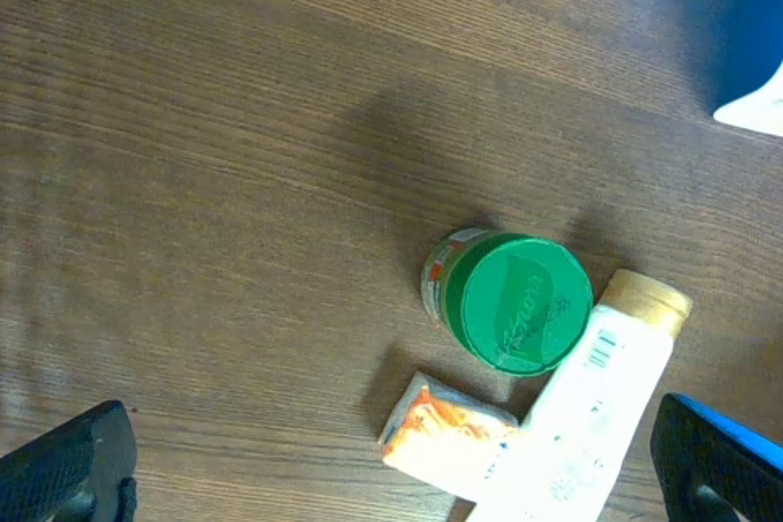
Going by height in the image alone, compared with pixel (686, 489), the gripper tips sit higher.
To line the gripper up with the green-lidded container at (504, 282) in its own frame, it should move 5.0 centimeters right and 5.2 centimeters down.
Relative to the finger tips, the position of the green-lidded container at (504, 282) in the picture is higher.
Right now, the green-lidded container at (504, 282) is 15.6 centimeters from the gripper tips.
